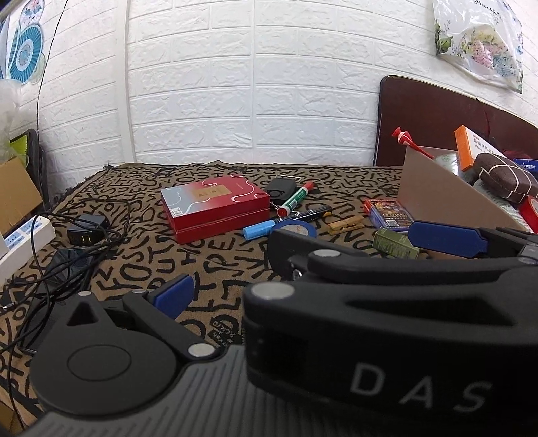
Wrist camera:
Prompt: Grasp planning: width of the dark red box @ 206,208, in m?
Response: 0.135

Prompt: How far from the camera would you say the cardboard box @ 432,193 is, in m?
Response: 0.276

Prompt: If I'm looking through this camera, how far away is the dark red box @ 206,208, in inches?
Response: 11.7

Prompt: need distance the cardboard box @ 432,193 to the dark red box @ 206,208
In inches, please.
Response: 11.3

